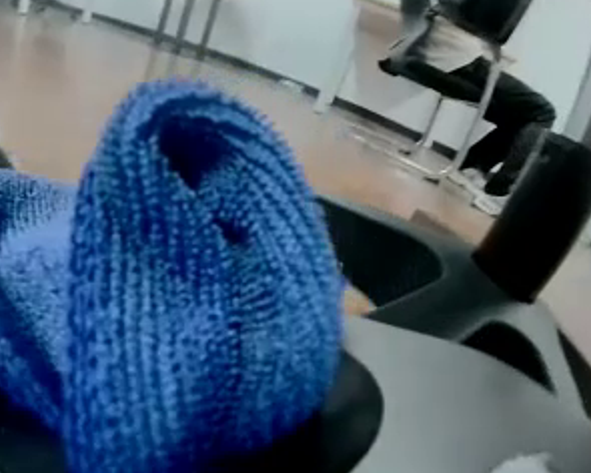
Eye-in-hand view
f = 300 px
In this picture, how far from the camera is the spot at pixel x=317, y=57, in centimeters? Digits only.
229.9
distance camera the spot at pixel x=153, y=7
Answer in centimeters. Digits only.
194.8
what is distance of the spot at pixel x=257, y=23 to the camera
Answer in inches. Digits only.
83.7
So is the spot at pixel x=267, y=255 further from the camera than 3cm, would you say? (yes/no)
Yes
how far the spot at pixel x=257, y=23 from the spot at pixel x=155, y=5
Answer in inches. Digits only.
38.6
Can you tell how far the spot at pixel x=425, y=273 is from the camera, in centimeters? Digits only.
20.4
